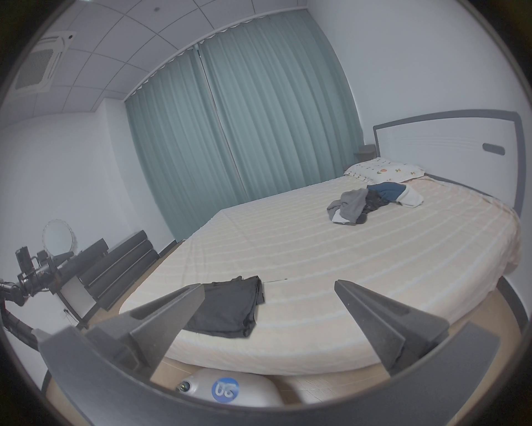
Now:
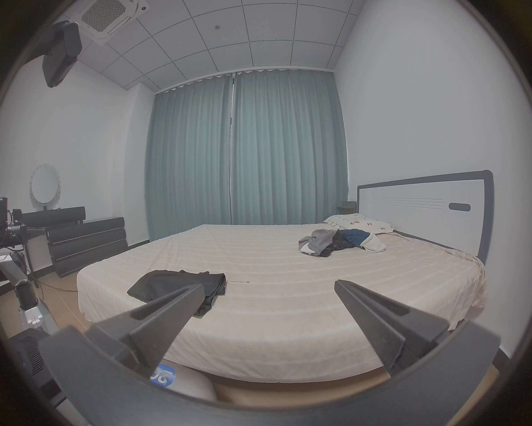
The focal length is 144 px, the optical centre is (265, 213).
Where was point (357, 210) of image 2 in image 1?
[378, 154]
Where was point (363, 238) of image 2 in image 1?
[399, 192]
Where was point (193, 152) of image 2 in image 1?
[185, 141]
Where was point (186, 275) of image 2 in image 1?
[221, 288]
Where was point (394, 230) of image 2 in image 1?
[425, 174]
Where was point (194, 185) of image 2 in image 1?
[199, 173]
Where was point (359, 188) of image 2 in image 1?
[375, 128]
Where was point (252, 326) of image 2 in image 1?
[304, 339]
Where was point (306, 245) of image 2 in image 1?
[337, 214]
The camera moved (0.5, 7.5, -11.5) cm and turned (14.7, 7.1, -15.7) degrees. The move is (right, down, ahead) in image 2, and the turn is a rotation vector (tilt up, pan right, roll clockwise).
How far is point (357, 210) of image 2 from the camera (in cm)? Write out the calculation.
In image 1: (378, 154)
Lens distortion: too large to triangulate
Depth ~ 161.9 cm
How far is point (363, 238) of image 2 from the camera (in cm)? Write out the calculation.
In image 1: (399, 192)
Lens distortion: too large to triangulate
Depth ~ 72.9 cm
